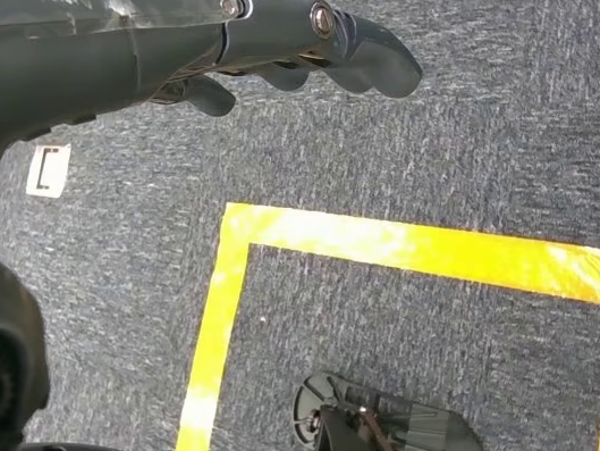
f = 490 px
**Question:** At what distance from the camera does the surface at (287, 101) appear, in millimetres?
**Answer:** 752

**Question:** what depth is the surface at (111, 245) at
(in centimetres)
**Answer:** 87.5

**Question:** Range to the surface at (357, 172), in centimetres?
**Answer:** 67.6

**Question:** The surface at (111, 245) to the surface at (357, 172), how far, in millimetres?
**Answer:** 478

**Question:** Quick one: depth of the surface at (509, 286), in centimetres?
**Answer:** 56.5

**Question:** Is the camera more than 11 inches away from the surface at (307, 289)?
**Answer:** yes

